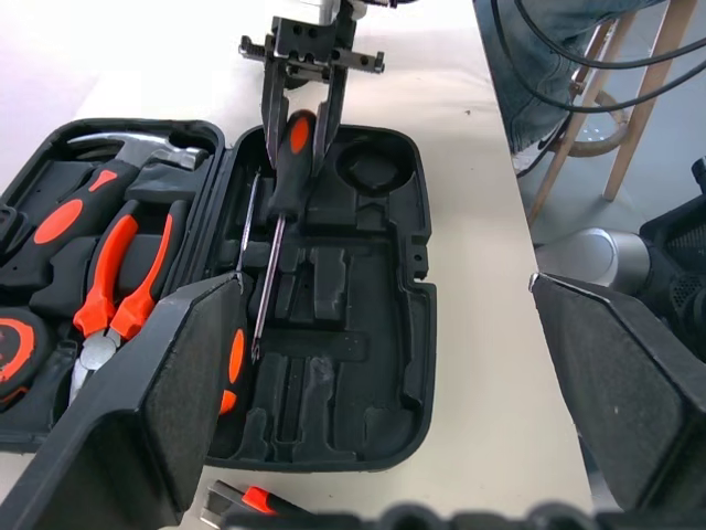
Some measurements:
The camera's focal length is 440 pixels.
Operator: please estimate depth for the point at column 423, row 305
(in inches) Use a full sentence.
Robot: Looking through the camera, the point at column 423, row 305 is about 9.7 inches away.
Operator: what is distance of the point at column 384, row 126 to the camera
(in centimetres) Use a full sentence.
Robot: From where the picture was taken, the point at column 384, row 126 is about 35.7 centimetres away.
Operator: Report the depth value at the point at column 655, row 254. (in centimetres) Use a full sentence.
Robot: The z-distance from the camera to the point at column 655, row 254 is 41.6 centimetres.
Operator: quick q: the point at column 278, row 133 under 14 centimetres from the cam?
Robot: No
